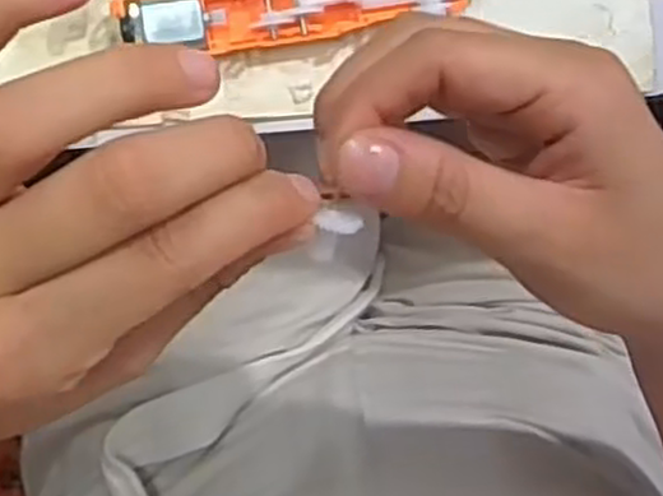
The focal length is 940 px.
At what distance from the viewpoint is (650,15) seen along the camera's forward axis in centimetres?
34.9

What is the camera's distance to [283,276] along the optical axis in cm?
43.5

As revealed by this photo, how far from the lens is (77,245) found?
0.593 feet

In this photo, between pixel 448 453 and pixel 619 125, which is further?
pixel 448 453

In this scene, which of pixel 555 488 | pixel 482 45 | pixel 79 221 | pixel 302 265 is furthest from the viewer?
pixel 302 265

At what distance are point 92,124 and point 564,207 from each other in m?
0.106

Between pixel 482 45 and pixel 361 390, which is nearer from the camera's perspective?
pixel 482 45

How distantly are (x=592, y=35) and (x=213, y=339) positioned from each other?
0.207 meters

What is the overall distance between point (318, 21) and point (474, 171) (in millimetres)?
132

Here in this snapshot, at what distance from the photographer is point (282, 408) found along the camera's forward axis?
0.424 metres

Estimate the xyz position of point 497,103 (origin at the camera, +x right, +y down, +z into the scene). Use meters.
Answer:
(0.039, -0.034, 0.216)

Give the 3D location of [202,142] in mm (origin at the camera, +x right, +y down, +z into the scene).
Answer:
(-26, -21, 190)

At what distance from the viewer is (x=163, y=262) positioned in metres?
0.189

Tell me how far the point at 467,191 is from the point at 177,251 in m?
0.066

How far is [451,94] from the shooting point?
21.6cm

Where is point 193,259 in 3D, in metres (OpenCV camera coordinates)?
(-0.027, 0.002, 0.191)

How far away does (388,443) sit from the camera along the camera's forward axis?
0.399 meters

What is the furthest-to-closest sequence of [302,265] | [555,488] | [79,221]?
[302,265]
[555,488]
[79,221]

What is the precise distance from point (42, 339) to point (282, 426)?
241 millimetres

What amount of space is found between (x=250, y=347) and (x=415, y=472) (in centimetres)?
9.4

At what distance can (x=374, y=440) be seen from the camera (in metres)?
0.399

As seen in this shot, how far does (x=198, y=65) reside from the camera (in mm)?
188

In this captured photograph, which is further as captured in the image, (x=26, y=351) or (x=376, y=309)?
(x=376, y=309)
